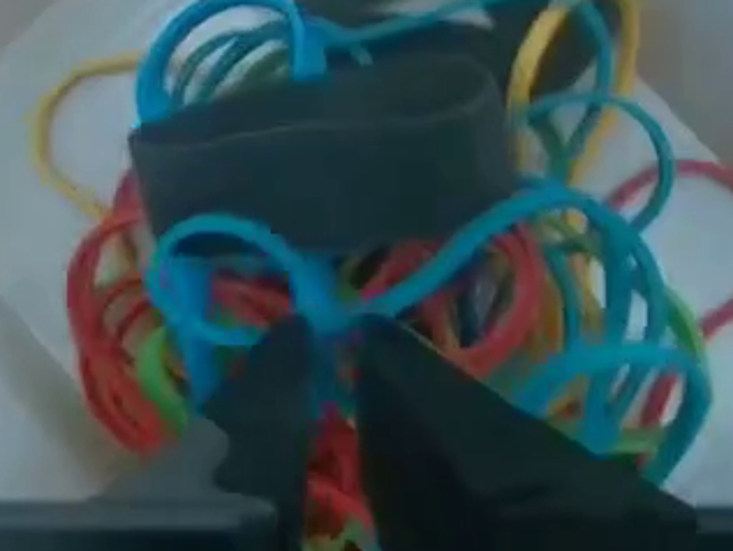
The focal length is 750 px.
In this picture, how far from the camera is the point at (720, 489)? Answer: 0.153 meters
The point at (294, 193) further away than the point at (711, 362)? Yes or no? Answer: no
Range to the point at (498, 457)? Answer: 0.070 meters
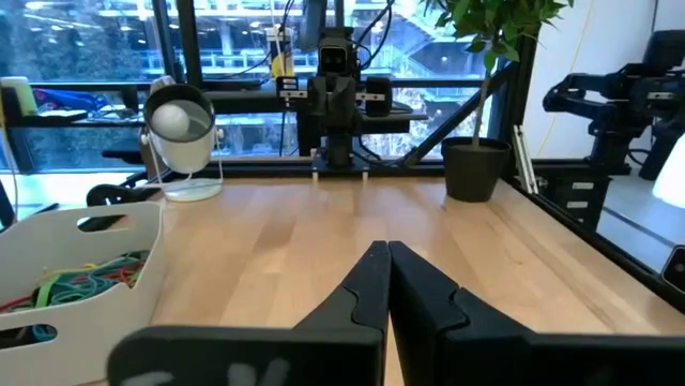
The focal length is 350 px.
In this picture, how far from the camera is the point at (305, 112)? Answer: 0.579 meters
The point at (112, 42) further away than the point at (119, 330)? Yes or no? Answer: yes
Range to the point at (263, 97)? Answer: 1.056 meters
